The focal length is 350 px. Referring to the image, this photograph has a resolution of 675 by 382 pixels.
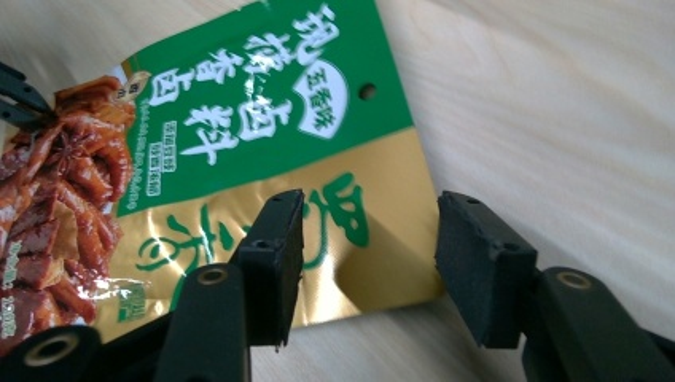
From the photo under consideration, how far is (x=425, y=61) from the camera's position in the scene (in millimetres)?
148

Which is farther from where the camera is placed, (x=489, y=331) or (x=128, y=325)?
(x=128, y=325)

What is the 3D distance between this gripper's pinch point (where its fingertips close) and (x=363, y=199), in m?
0.016

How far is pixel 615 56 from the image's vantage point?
0.125 metres

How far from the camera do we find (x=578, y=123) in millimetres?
121

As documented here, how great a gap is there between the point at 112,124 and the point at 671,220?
0.758ft

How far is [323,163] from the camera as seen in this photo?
0.138m

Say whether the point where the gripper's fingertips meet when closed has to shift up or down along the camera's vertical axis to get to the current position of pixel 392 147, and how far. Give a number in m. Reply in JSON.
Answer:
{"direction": "up", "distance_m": 0.023}

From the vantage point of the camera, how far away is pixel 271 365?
0.123 meters

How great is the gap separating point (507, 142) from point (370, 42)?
0.072 meters

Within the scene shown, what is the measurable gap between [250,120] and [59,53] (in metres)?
0.183

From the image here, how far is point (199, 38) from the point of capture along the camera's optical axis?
181 millimetres

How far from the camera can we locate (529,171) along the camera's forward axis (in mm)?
120

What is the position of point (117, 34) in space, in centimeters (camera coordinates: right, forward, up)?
(-14.3, 22.3, 10.2)

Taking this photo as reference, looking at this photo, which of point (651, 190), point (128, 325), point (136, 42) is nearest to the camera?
point (651, 190)

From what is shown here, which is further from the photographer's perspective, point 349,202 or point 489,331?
point 349,202

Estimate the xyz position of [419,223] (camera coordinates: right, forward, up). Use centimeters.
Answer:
(2.7, 11.1, -1.1)

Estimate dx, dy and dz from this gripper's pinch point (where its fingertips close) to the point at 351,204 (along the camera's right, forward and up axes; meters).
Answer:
(-0.004, 0.016, 0.001)

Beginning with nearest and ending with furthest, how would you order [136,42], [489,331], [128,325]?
[489,331]
[128,325]
[136,42]

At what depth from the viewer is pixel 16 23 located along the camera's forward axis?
26.7 centimetres

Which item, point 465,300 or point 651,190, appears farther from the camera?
point 651,190

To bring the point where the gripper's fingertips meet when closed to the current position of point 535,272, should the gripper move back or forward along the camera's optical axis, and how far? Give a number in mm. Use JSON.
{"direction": "back", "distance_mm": 45}

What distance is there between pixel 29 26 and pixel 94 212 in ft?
0.683

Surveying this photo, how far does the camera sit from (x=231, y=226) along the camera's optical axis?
0.140 metres

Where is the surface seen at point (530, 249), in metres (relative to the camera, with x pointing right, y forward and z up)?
(0.038, 0.067, -0.011)

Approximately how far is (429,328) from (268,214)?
67 millimetres
